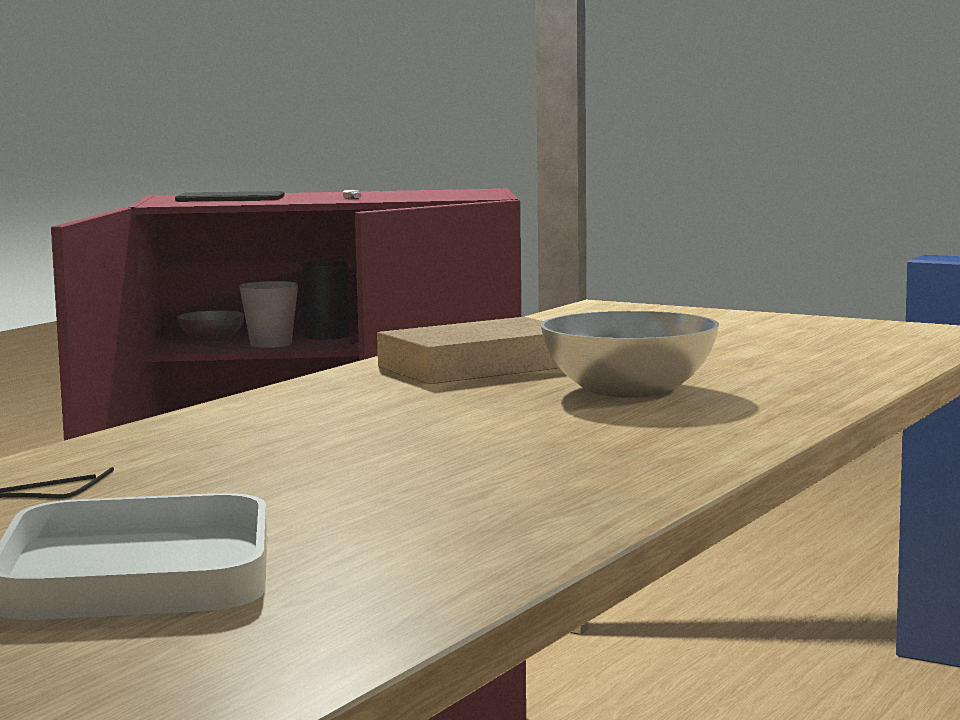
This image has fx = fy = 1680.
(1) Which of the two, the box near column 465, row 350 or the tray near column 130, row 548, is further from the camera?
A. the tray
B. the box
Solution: B
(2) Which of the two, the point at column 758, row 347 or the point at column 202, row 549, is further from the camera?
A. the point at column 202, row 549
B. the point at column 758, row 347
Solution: B
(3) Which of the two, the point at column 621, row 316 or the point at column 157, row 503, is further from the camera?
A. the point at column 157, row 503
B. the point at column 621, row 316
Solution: B
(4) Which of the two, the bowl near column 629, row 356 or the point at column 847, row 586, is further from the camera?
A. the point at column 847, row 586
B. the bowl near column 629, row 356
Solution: A
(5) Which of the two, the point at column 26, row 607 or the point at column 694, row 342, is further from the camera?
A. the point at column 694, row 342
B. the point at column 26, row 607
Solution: A
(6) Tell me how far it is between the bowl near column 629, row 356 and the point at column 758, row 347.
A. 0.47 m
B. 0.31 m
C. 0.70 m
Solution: B
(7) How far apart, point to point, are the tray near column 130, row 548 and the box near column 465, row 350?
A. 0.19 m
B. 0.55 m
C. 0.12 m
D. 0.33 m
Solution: B
